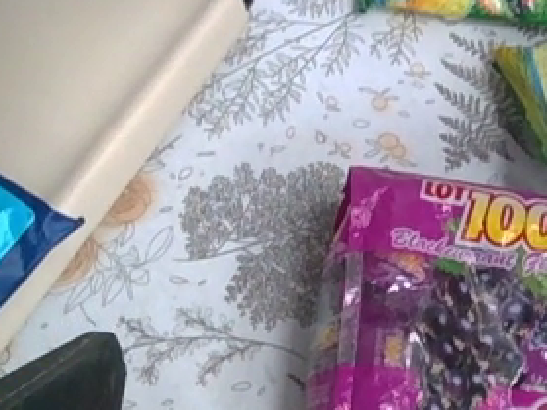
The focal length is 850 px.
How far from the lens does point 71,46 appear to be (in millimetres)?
423

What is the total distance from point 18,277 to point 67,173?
0.067m

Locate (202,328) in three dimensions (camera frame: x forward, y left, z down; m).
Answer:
(0.400, 0.032, 0.058)

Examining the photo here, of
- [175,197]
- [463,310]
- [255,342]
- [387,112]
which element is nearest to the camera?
[463,310]

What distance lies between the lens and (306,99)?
1.504 feet

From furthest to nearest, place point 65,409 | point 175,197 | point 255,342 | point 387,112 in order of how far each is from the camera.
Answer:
point 387,112
point 175,197
point 255,342
point 65,409

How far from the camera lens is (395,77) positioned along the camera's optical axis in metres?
0.472

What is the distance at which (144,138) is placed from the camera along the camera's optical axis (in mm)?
414

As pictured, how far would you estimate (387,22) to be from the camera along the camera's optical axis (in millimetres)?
487

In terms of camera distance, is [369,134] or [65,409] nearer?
[65,409]

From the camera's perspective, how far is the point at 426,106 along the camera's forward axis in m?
0.465

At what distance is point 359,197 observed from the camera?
0.367 meters

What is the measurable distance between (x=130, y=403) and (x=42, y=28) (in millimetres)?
185

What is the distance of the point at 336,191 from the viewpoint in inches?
17.21

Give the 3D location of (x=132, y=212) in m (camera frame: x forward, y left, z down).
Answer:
(0.422, 0.067, 0.004)

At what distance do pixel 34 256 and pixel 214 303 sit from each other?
9.4cm

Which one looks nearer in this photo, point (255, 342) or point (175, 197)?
point (255, 342)

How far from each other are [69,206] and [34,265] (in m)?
0.047

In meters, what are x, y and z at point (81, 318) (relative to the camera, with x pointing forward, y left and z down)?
(0.397, 0.086, 0.052)

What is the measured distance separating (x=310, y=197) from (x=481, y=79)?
0.128m

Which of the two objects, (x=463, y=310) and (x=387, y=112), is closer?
(x=463, y=310)

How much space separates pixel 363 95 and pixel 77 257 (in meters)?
0.173

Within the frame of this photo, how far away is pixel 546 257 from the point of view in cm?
35.8
